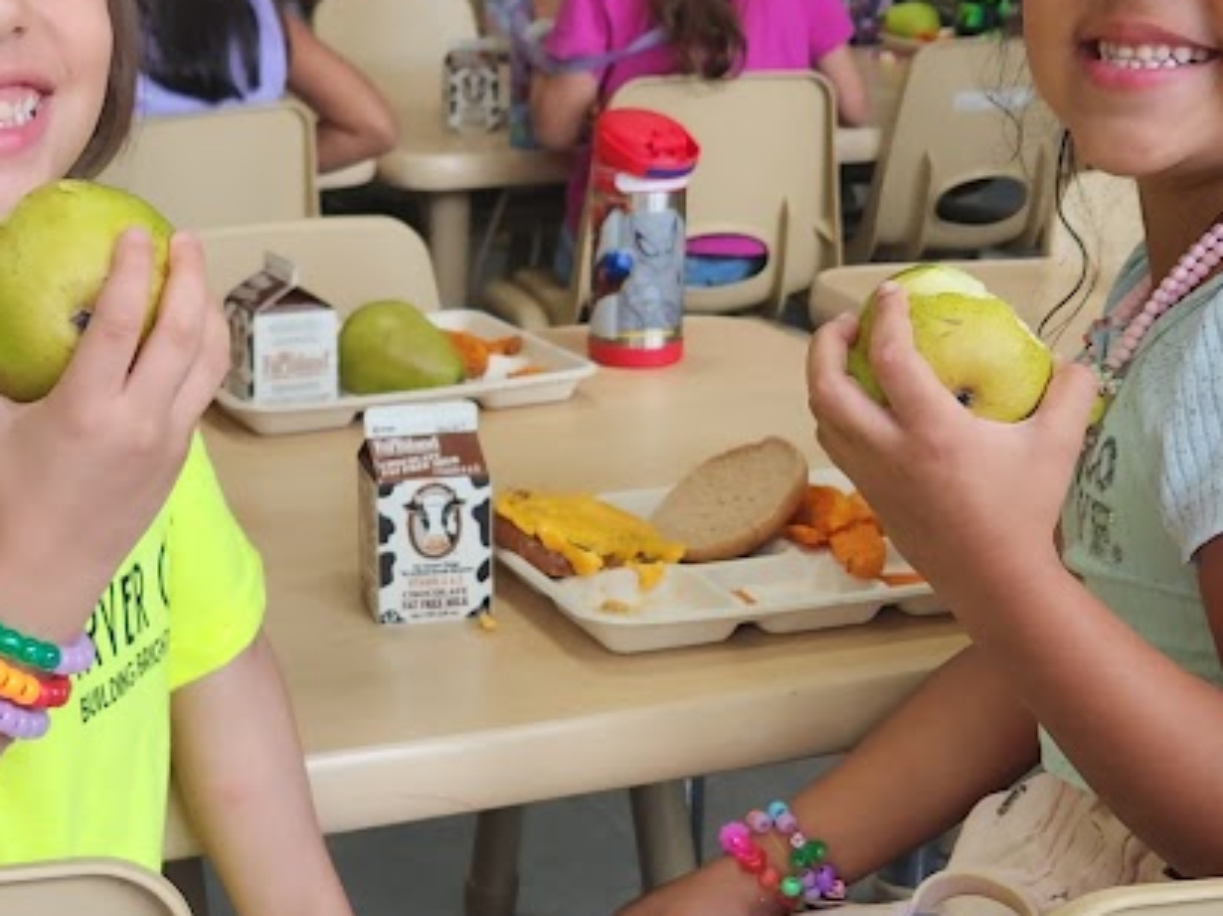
<question>Say the depth of point column 786, row 899. [m]</question>
<answer>1.57</answer>
<question>delta depth the pink bead necklace @ column 1218, row 255 vs point column 76, row 371, in m?</question>
<answer>0.23</answer>
<question>How far is the food tray @ column 723, row 589 from where the picture was taken, in m?</question>
<answer>1.54</answer>
<question>How far into the scene is point column 1036, row 848, counting from the camera, in m?</question>
<answer>1.51</answer>
<question>What's the camera's distance to point column 887, row 619, in m?</question>
<answer>1.57</answer>
